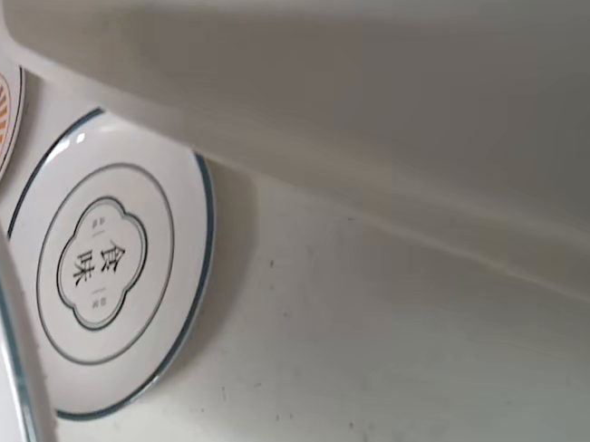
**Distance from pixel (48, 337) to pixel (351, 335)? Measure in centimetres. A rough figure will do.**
19

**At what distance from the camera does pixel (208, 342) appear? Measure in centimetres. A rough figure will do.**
31

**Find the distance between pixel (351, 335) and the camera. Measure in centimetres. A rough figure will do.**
28

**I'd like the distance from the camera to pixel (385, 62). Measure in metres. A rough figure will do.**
0.30

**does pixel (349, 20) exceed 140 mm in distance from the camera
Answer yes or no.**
yes

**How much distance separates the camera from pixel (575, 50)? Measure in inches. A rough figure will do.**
10

